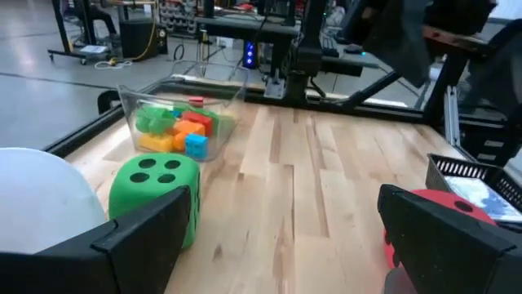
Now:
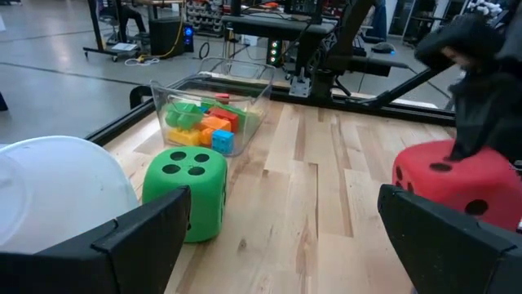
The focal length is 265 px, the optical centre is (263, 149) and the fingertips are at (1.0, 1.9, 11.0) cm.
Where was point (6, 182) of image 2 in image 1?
out of view
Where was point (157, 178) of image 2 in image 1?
[124, 188]
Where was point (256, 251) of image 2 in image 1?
[232, 257]
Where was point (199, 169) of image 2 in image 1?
[169, 176]
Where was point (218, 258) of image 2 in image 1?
[193, 267]
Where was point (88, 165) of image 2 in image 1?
[51, 177]
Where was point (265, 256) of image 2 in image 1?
[241, 261]
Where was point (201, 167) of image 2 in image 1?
[171, 174]
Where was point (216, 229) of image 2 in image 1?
[190, 237]
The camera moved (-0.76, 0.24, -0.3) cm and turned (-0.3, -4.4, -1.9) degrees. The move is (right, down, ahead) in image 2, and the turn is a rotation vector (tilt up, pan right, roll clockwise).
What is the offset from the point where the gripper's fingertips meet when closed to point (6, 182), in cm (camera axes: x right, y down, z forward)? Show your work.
Same point in image 1: out of view, so can't triangulate
Depth ≈ 19.9 cm
Right of the camera ≈ -19.5 cm
Down from the camera ≈ 2.5 cm
From the fingertips = (right, down, depth) − fingertips = (-19.5, 2.5, 19.9) − (1.0, 1.9, 11.0) = (-20.5, 0.6, 8.9) cm
Would closing now pinch that exact spot? no
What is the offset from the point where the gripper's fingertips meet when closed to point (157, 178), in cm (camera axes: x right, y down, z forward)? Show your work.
Same point in image 1: (124, 188)
Lens distortion: small
Corrected for the turn = (124, 188) rotated by (0.3, 4.4, 1.9) degrees = (148, 181)
Shift in x = 148 − 157 = -9 px, too small to triangulate
Depth ≈ 25.5 cm
Right of the camera = (x − centre x) × depth ÷ focal length = (157 − 263) × 25.5 ÷ 265 = -10.2 cm
Down from the camera = (y − centre y) × depth ÷ focal length = (178 − 149) × 25.5 ÷ 265 = 2.8 cm
From the fingertips = (right, down, depth) − fingertips = (-10.2, 2.8, 25.5) − (1.0, 1.9, 11.0) = (-11.2, 0.9, 14.5) cm
Would closing now pinch that exact spot? no
